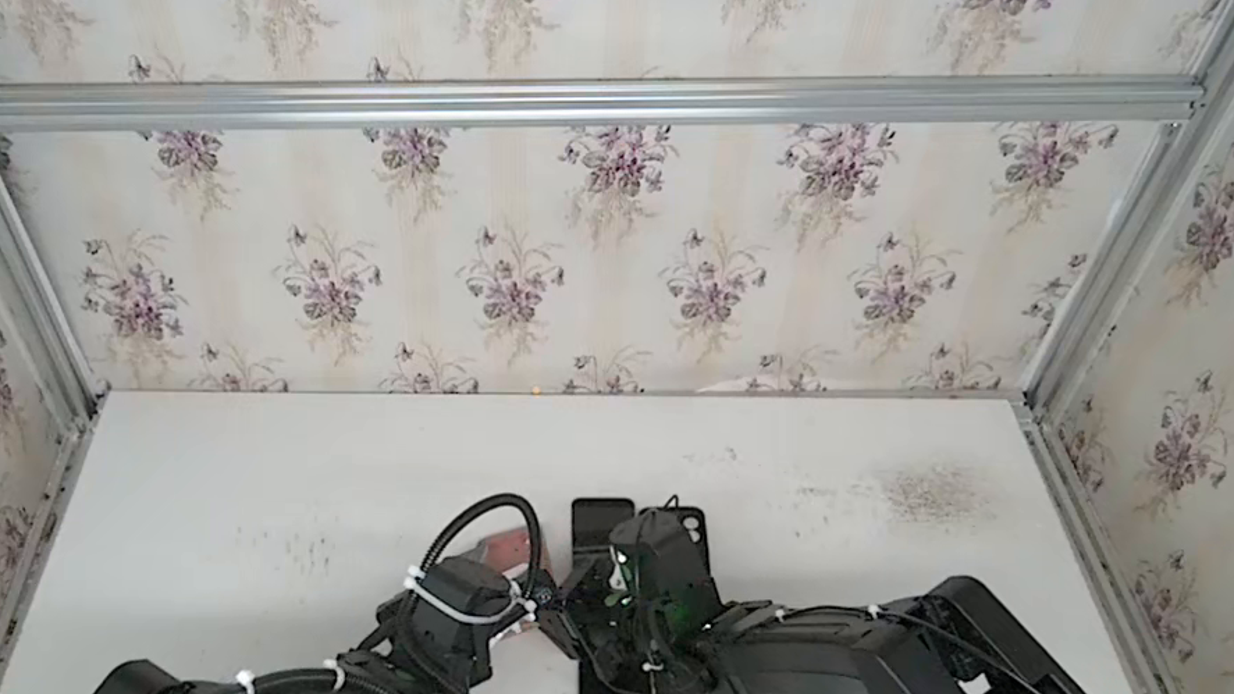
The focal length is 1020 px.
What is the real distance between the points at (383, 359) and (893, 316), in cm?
62.0
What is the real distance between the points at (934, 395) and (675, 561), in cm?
64.2
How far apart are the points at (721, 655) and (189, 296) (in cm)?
78.1
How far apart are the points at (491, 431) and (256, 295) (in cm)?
31.9
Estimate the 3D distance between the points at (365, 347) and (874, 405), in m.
0.634
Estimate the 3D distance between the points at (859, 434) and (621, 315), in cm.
32.6
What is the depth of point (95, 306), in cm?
119.5
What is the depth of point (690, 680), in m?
0.764
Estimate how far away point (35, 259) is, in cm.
110.9
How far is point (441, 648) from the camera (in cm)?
74.3
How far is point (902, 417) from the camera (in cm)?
126.9
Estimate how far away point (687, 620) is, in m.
0.819
